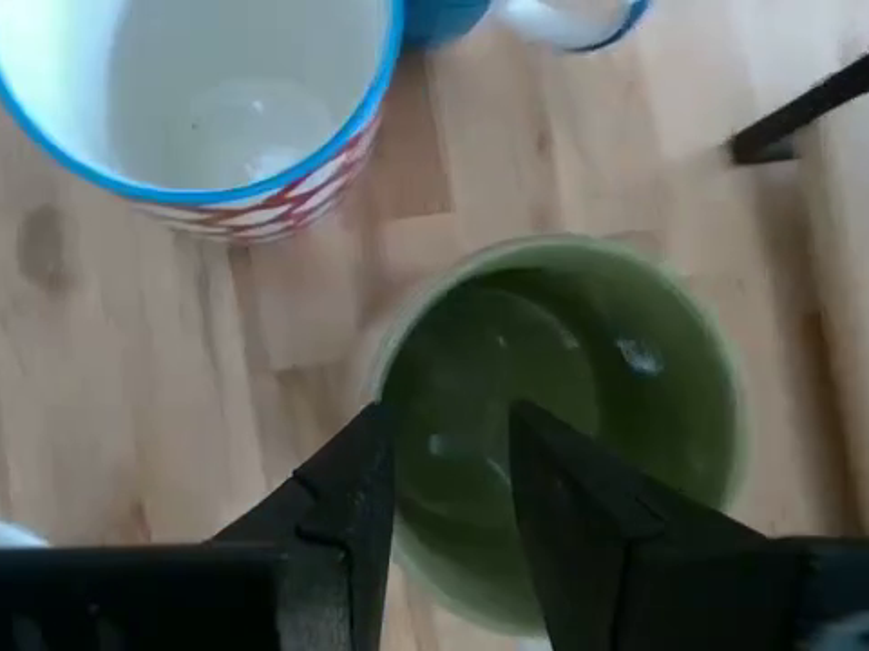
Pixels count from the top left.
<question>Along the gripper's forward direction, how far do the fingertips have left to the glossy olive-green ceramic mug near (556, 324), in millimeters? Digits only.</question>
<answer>106</answer>
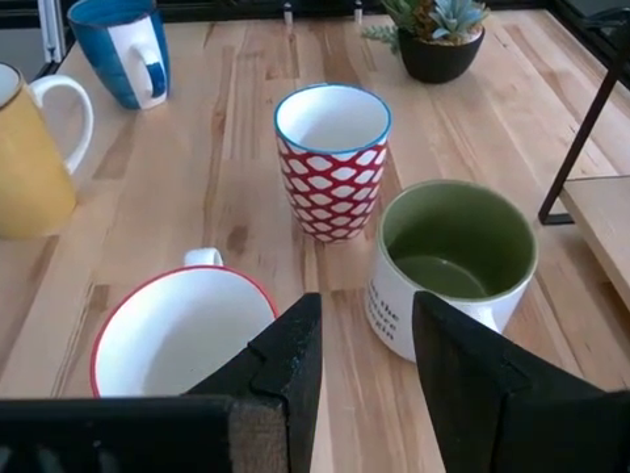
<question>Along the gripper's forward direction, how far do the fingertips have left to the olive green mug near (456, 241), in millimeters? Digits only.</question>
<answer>201</answer>
